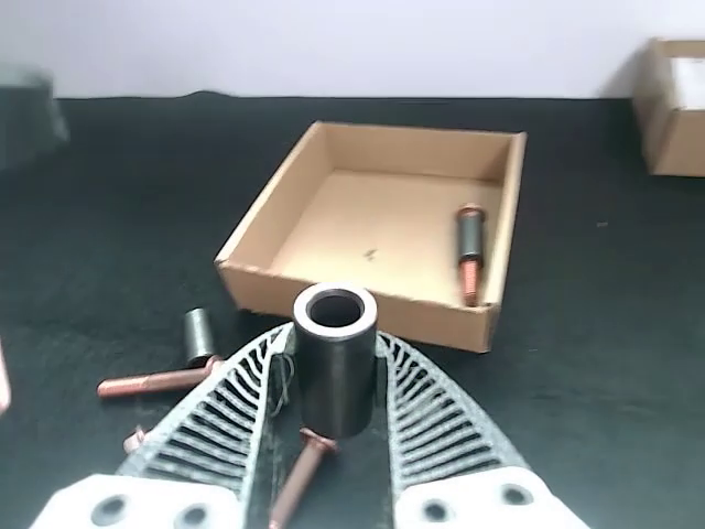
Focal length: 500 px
Query: How much distance separates the camera from the surface at (199, 473), in cm?
Result: Roughly 8.3 centimetres.
Query: How far is the surface at (112, 352) from where the picture was taken, in cm?
Result: Roughly 30.9 centimetres.
Query: From where the camera stands, is the surface at (376, 489) or the surface at (94, 315) closer?
Result: The surface at (376, 489).
Query: Does the surface at (535, 67) lie farther from the camera than the surface at (629, 223)? Answer yes or no.
Result: Yes.
Query: How far is the surface at (342, 45) from where the picture was taken, in cm?
Result: Roughly 45.1 centimetres.
